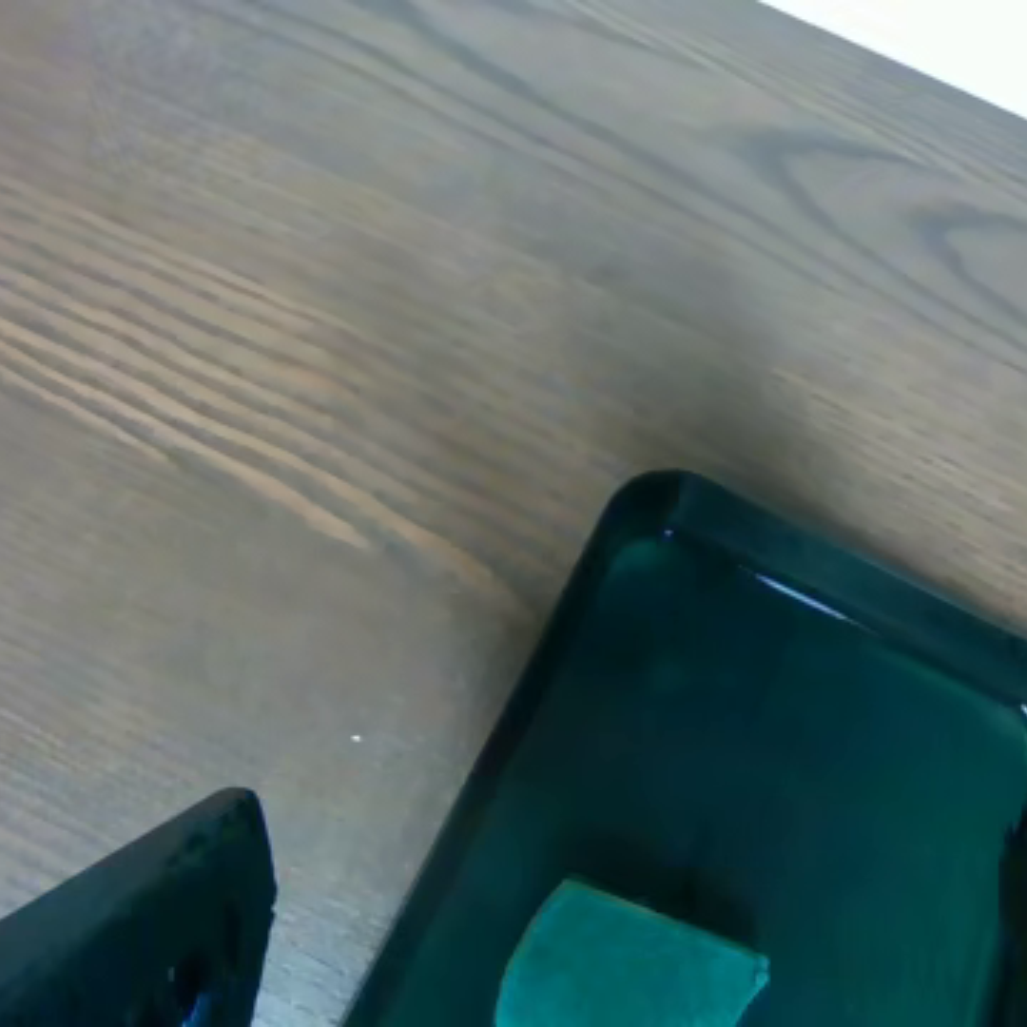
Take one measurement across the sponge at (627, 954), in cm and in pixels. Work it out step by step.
Physical size ≈ 6.9 cm
Opposite edges: (514, 954), (760, 954)
Apparent size = 760 − 514 = 246 px
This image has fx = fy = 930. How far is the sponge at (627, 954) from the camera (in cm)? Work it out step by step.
Distance = focal length × physical size ÷ apparent size = 930 × 6.9 ÷ 246 = 26.1 cm
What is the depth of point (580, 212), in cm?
39.3
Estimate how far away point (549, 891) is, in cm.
28.4
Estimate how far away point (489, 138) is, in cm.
40.0
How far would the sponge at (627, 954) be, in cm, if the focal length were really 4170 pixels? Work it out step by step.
Distance = focal length × physical size ÷ apparent size = 4170 × 6.9 ÷ 246 = 117.0 cm
